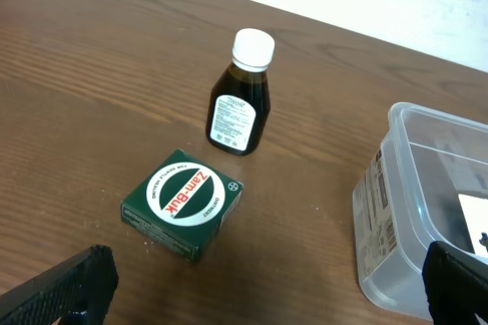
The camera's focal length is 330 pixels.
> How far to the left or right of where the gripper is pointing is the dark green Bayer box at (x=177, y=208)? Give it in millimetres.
Looks like 59 mm to the left.
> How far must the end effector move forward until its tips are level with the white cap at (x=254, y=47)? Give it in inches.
7.0 in from the fingertips.
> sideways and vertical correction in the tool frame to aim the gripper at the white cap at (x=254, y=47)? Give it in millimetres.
Move the gripper 6 mm to the left and 31 mm up.
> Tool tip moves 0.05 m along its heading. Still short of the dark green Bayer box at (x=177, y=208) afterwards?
yes
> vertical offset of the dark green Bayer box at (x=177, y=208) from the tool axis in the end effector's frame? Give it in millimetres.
The gripper should go 68 mm down.
